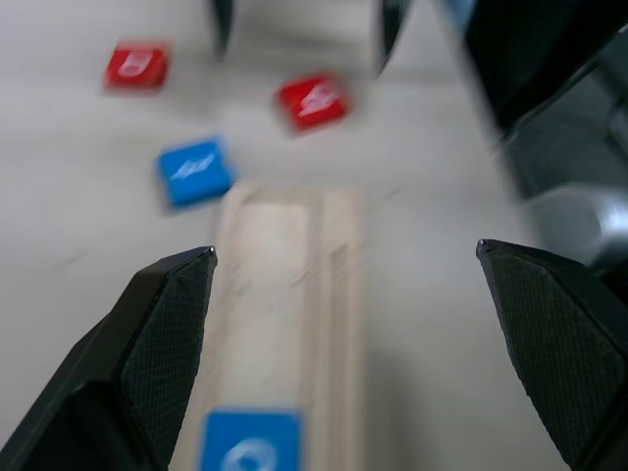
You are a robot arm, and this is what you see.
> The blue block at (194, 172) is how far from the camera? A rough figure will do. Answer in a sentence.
From where the picture was taken, the blue block at (194, 172) is about 17 centimetres away.
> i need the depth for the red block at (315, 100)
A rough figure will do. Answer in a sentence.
The depth at the red block at (315, 100) is 20 centimetres.
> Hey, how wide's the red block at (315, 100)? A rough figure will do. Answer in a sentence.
The red block at (315, 100) is roughly 3 centimetres across.
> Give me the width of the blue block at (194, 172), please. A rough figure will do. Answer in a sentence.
From the image, the width of the blue block at (194, 172) is estimated at 3 centimetres.
